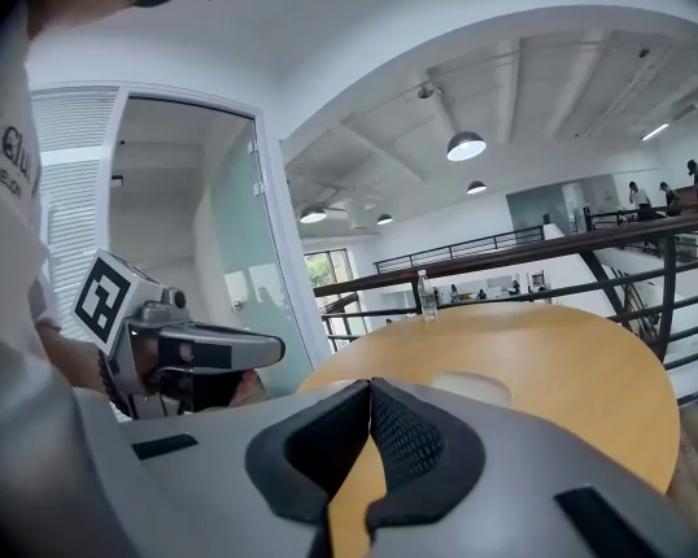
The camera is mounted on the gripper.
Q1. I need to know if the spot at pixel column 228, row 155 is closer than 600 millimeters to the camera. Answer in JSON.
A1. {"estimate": false}

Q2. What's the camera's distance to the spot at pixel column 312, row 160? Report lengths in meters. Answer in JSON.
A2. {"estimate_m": 3.73}

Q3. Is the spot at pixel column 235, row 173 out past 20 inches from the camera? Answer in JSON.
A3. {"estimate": true}

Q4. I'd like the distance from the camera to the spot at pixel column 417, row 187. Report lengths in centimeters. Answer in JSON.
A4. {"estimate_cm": 574}

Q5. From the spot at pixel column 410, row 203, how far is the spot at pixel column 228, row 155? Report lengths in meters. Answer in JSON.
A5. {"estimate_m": 5.67}

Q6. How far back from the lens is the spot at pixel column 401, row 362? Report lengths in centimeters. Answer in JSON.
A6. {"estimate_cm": 59}

